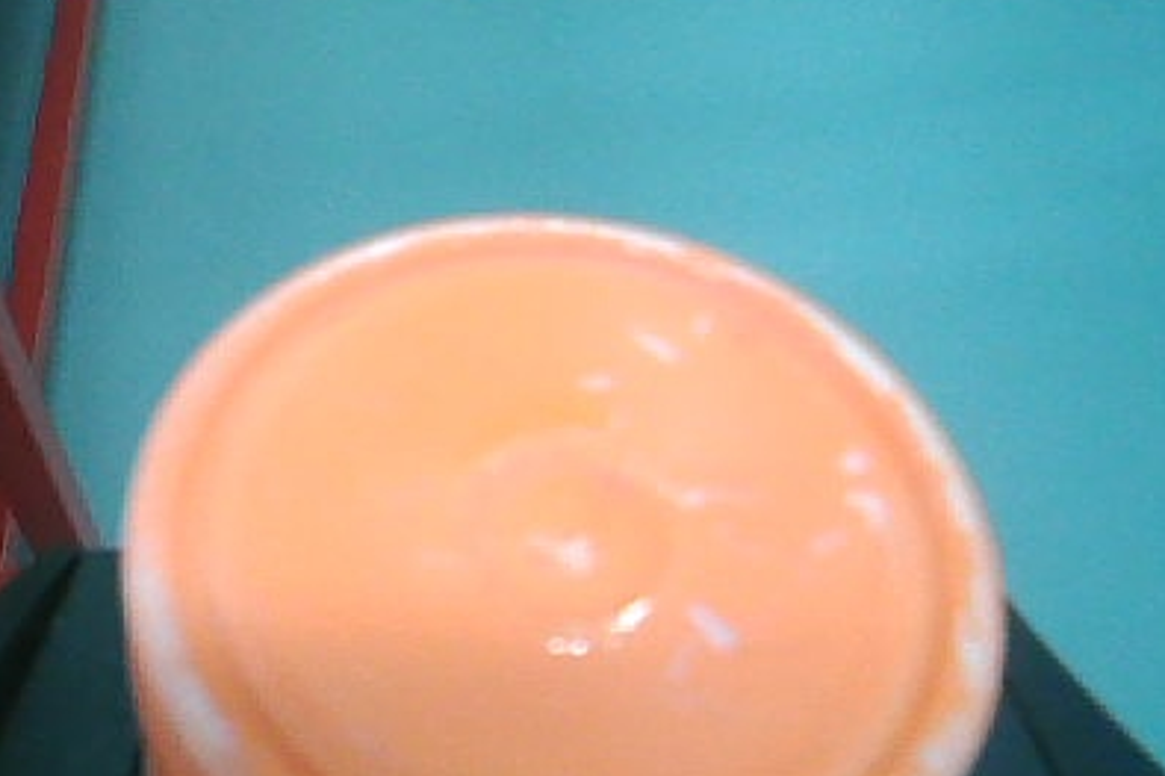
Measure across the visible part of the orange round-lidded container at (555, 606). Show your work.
True size ≈ 5.1 cm
Edges: (125, 606), (1004, 606)
Size in pixels = 1004 - 125 = 879 px
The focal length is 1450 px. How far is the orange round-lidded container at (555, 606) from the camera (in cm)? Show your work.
Distance from the camera = focal length · true size / size in pixels = 1450 · 5.1 / 879 = 8.4 cm
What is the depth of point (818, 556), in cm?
8.5
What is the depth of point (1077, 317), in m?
1.464
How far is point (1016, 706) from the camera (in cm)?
9.4
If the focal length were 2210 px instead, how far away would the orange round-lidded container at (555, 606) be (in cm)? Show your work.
Distance from the camera = focal length · true size / size in pixels = 2210 · 5.1 / 879 = 12.8 cm
